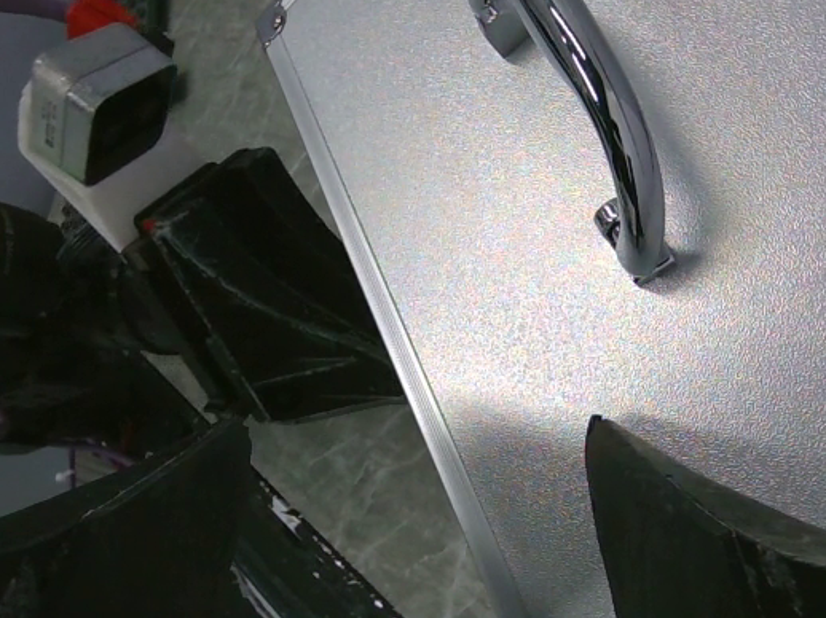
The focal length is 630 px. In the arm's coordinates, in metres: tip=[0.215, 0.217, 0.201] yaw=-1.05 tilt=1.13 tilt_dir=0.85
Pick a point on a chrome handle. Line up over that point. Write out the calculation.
Chrome handle: pixel (517, 7)
Where the gripper would land: (482, 434)
Gap right in the picture ≈ 0.034 m
Gap up in the picture ≈ 0.091 m
Picture right, in the arm's axes = (cos(yaw), sin(yaw)) = (cos(-1.05), sin(-1.05)) = (0.498, -0.867)
Picture up, in the arm's axes = (-sin(yaw), cos(yaw)) = (0.867, 0.498)
Move = gap right · picture right + gap up · picture up = 0.034 · (0.498, -0.867) + 0.091 · (0.867, 0.498) = (0.096, 0.016) m
New position = tip + move = (0.215, 0.217) + (0.096, 0.016) = (0.311, 0.233) m
Length of the move = √(0.096² + 0.016²) = 0.097 m
Lined up to begin with (within 0.02 m)? 0.097 ≥ 0.02, so no
